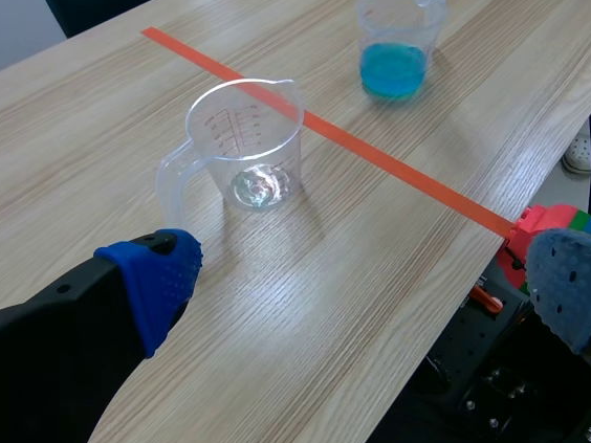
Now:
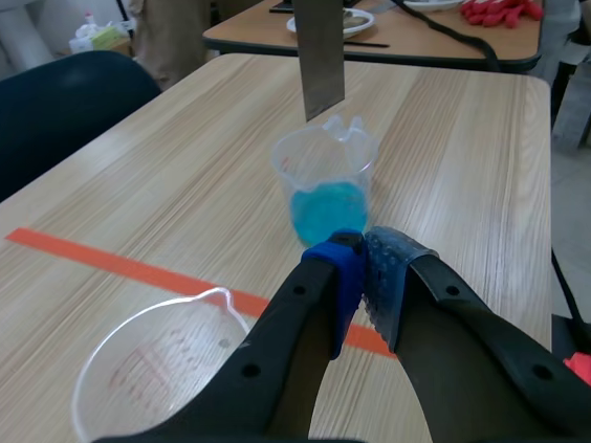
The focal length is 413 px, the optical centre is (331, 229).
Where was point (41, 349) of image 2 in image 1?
[159, 111]
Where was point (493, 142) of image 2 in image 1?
[569, 49]
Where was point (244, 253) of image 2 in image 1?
[316, 85]
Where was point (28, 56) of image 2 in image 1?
out of view
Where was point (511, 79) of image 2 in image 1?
out of view
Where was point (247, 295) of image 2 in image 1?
[310, 113]
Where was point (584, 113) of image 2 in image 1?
out of view
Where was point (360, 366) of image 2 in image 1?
[376, 178]
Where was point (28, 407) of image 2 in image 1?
[148, 143]
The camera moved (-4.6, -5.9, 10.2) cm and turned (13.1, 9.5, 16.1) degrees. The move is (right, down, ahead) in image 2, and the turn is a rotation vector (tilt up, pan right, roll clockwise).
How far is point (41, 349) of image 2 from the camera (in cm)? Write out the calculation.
Same point in image 1: (159, 111)
Lens distortion: small
Corrected for the turn = (159, 111) rotated by (-13.1, -9.5, -16.1) degrees = (63, 266)
Parallax in y = 266 - 349 = -83 px
Pixels from centre = 266 - 229 = 37 px
Depth = (focal length · move down - pixels from centre · move ahead) / parallax = (413 · (-5.9) - 37 · 10.2) / (-83) = (-2436.7 - 377.4) / (-83) = -2814.1 / (-83) = 33.9 cm
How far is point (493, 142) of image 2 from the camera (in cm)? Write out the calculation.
Same point in image 1: (569, 49)
Lens distortion: small
Corrected for the turn = (569, 49) rotated by (-13.1, -9.5, -16.1) degrees = (434, 119)
Parallax in x = 434 - 493 = -59 px
Pixels from centre = 434 - 331 = 103 px
Depth = (focal length · move right - pixels from centre · move ahead) / parallax = (413 · (-4.6) - 103 · 10.2) / (-59) = (-1899.8 - 1050.6) / (-59) = -2950.4 / (-59) = 50.0 cm
